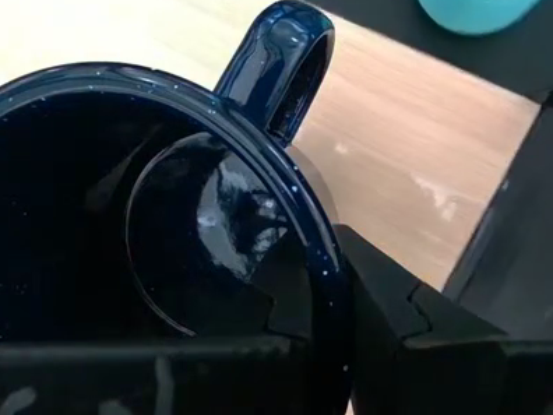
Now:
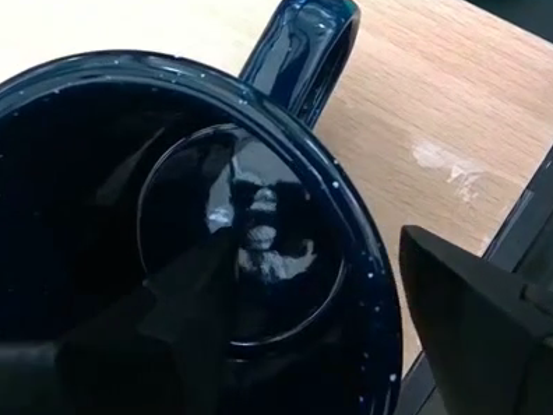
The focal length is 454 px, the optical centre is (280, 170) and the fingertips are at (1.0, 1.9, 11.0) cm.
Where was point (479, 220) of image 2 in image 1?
[452, 235]
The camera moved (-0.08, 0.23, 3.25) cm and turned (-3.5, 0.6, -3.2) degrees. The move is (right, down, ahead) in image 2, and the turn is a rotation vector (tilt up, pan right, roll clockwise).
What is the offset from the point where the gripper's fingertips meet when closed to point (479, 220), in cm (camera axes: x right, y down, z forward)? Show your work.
In image 1: (452, 235)
Lens distortion: small
With the camera's turn undone = (452, 235) rotated by (3.5, -0.6, 3.2) degrees = (442, 216)
Parallax in x = 442 - 479 = -37 px
Pixels from centre = 442 - 280 = 162 px
Depth = (focal length · move right - pixels from centre · move ahead) / parallax = (454 · (-0.08) - 162 · 3.25) / (-37) = (-36.32 - 526.5) / (-37) = -562.82 / (-37) = 15.2 cm
Right of the camera = (x - centre x) · depth / focal length = (479 - 280) · 15.2 / 454 = 6.7 cm
Down from the camera = (y - centre y) · depth / focal length = (220 - 170) · 15.2 / 454 = 1.7 cm
Offset = (right, down, depth) - fingertips = (6.7, 1.7, 15.2) - (1.0, 1.9, 11.0) = (5.7, -0.2, 4.2) cm
Between the fingers? no
